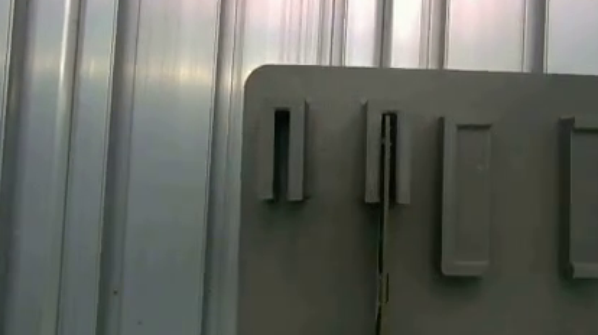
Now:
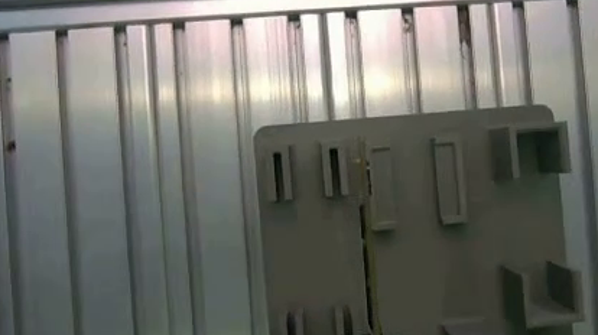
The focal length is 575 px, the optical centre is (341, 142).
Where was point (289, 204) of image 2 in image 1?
[295, 209]
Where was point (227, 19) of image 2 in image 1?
out of view
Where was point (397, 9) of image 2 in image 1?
out of view
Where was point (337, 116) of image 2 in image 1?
[397, 63]
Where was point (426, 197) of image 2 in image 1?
[543, 226]
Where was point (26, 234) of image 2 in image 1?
out of view
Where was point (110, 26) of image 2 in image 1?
out of view
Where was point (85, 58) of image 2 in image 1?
out of view
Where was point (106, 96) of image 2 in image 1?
out of view
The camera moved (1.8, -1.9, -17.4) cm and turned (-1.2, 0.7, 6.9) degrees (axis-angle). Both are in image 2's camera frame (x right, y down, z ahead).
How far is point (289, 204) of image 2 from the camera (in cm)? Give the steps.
In image 1: (295, 209)
Lens distortion: small
Without the rotation = (295, 209) rotated by (1.2, -0.7, -6.9) degrees = (296, 202)
Shift in x = 296 − 289 = 7 px, too small to triangulate
Depth by eye ≈ 38.5 cm
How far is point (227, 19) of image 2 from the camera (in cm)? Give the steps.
In image 1: out of view, so can't triangulate
Depth by eye ≈ 39.6 cm
